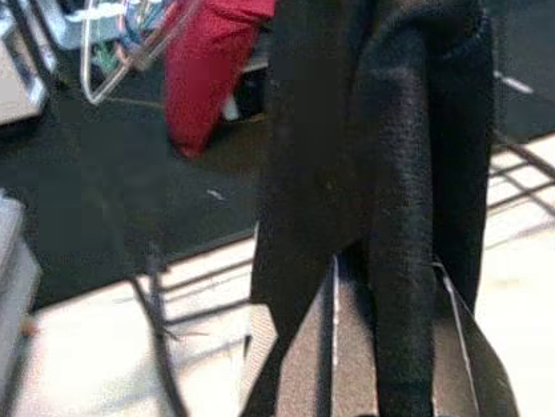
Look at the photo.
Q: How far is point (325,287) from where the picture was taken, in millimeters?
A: I'd say 80 mm.
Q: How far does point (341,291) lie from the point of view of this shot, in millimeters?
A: Roughly 77 mm.
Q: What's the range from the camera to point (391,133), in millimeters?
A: Close to 76 mm.
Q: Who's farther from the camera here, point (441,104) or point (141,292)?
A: Point (141,292) lies farther out.
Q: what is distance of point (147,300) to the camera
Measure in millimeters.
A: It's about 1199 mm away.
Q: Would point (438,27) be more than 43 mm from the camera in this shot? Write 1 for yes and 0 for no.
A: 1
